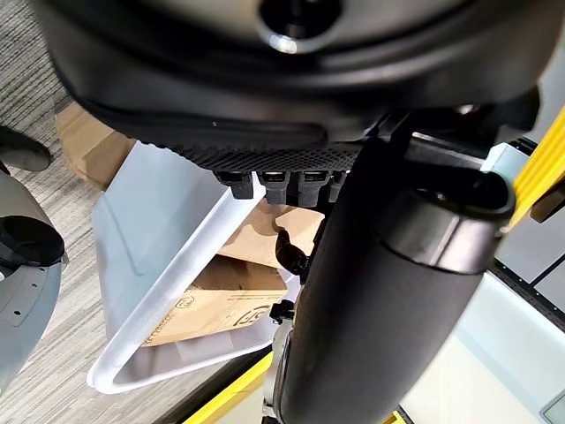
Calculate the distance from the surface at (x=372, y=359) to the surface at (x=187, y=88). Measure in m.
around 0.086 m
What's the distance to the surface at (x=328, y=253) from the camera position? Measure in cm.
around 8.0 cm
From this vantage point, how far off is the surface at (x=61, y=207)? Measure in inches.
around 24.7 in
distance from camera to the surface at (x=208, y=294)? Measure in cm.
around 40.1 cm
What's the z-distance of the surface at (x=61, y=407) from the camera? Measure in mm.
around 1178 mm
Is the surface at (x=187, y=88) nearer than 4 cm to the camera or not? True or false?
false
